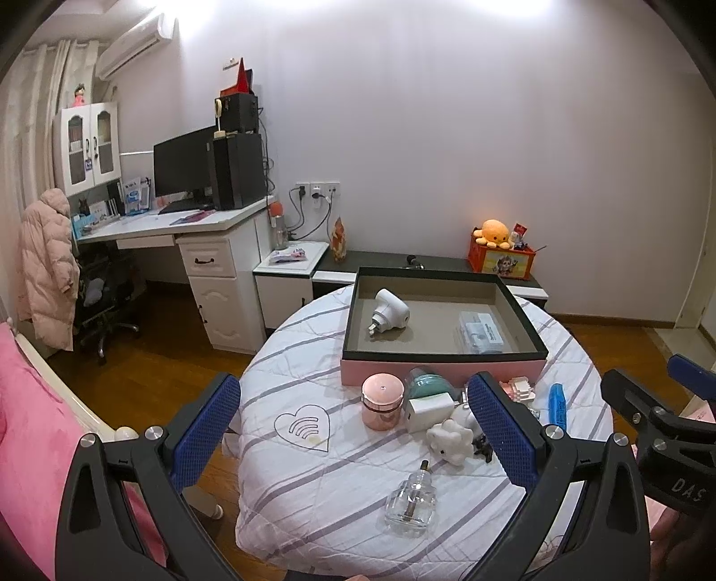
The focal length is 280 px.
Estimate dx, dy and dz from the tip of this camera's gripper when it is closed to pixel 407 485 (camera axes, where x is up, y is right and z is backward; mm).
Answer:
(-153, 55, -90)

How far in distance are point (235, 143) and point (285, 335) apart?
1.059 metres

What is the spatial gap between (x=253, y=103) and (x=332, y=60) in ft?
1.532

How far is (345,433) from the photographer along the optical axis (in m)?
0.278

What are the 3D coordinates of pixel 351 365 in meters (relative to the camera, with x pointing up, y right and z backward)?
(-0.086, 0.000, -0.326)

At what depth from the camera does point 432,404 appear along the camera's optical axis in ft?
0.894

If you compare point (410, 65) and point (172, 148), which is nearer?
point (410, 65)

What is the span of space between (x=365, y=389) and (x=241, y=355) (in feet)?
4.257

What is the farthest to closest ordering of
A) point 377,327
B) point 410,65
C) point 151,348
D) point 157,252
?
point 157,252, point 151,348, point 410,65, point 377,327

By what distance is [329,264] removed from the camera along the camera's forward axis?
1389 mm

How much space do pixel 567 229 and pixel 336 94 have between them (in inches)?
59.99

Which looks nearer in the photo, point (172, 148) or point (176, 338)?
point (172, 148)

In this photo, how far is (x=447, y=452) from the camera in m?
0.233

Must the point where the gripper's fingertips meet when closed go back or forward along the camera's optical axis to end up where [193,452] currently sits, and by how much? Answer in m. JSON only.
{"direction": "back", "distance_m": 0.066}

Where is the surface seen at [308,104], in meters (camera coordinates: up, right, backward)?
(0.990, -0.221, -1.182)

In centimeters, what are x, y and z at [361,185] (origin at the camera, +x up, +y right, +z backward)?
(57.4, 5.5, -137.3)

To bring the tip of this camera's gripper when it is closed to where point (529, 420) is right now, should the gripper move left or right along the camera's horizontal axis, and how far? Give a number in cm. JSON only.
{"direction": "right", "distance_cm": 5.7}

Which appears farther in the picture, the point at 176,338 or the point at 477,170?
the point at 176,338

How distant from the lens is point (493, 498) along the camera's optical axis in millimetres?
191

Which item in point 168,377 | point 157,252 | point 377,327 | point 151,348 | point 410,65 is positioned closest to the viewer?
point 377,327

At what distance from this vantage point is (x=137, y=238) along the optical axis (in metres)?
1.097

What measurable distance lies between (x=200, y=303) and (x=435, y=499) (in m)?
1.349

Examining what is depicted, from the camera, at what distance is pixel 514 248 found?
1256 millimetres

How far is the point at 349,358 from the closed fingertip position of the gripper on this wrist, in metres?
0.197

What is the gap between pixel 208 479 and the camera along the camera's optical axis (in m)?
0.759

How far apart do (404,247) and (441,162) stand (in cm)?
51.7

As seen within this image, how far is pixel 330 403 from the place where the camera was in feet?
1.033
